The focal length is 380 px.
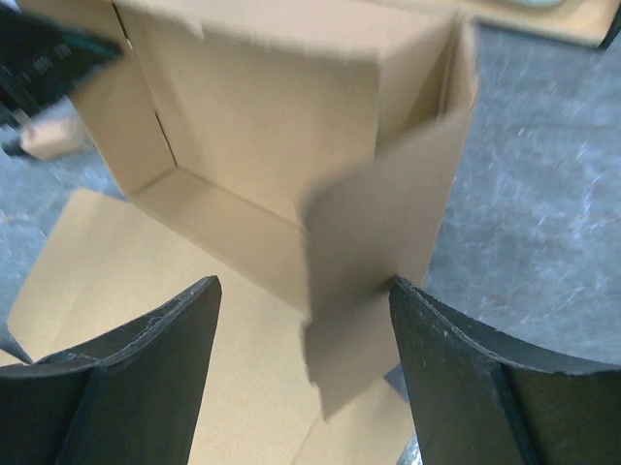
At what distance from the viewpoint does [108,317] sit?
358mm

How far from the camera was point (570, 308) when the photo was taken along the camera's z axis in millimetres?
287

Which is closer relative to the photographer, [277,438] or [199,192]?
[277,438]

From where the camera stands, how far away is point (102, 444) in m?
0.067

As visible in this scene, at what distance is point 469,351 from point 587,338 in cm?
26.9

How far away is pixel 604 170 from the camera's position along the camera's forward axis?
1.039ft

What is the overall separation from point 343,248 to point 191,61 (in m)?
0.195

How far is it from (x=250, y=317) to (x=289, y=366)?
0.178ft

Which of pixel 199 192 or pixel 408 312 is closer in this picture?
pixel 408 312

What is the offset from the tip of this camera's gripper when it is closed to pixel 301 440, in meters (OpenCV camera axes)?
(-0.004, 0.138, 0.141)

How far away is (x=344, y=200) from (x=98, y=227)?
0.365 m

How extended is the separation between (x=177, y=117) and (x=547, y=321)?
0.333 m

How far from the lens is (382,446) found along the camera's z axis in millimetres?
279

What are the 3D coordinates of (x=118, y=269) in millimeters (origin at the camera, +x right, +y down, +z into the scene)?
(-188, 36, 374)

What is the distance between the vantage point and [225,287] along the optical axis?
13.58 inches

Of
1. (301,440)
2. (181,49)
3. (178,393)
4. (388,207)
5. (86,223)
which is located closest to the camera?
(178,393)

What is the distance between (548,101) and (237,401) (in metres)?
0.384

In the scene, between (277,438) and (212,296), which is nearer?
(212,296)

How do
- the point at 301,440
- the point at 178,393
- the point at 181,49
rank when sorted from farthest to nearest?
the point at 301,440
the point at 181,49
the point at 178,393

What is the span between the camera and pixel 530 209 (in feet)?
1.042

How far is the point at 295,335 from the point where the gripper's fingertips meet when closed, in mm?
182

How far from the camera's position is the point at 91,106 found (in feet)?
0.929

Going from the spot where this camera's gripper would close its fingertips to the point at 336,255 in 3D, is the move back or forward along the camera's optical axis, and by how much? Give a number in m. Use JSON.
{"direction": "back", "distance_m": 0.024}

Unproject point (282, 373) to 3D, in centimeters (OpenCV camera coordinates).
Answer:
(-2.1, 11.5, 31.0)

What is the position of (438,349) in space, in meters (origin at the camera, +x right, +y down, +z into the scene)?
(0.032, 0.029, 0.095)

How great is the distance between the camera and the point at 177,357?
102mm

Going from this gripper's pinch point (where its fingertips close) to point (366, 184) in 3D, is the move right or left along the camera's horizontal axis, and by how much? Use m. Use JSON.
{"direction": "right", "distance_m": 0.019}
